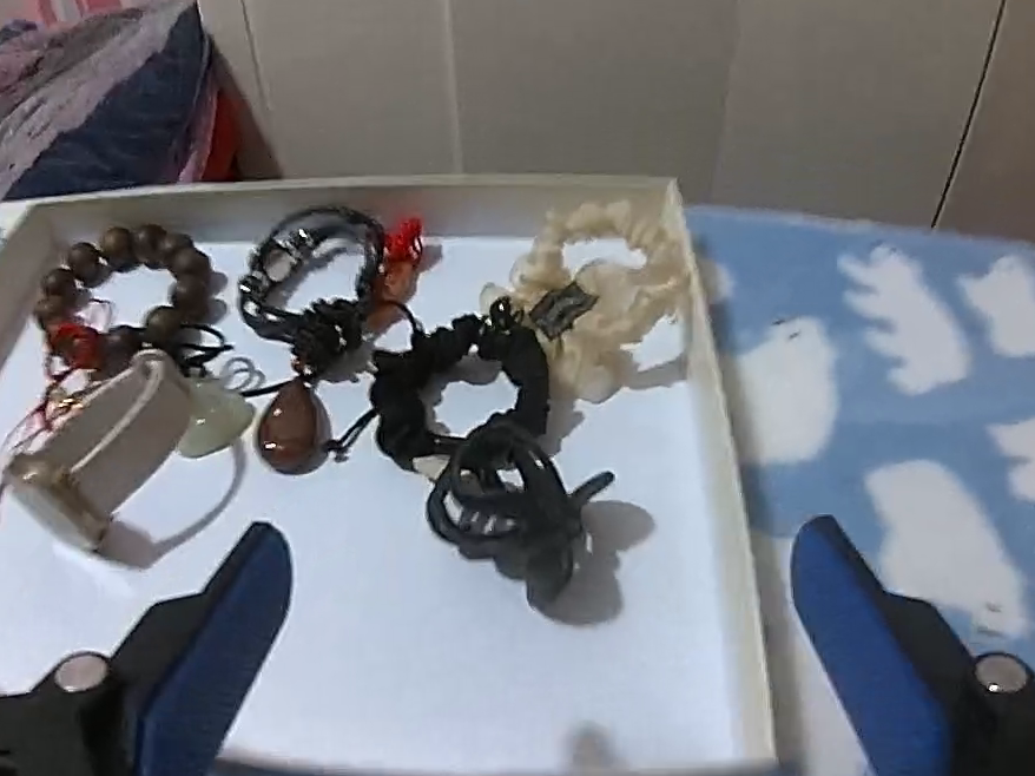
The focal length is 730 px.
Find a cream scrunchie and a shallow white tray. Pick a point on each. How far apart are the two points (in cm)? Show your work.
Cream scrunchie: at (591, 361), depth ≈ 27.0 cm
Shallow white tray: at (414, 664), depth ≈ 20.1 cm
Offset in the image plane ≈ 10.6 cm
Depth offset = 27.0 - 20.1 = 6.9 cm
Distance = √(offset in the image plane² + depth offset²) = √(10.6² + 6.9²) = 12.6 cm
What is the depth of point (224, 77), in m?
1.03
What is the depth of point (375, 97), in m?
1.05
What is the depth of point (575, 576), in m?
0.22
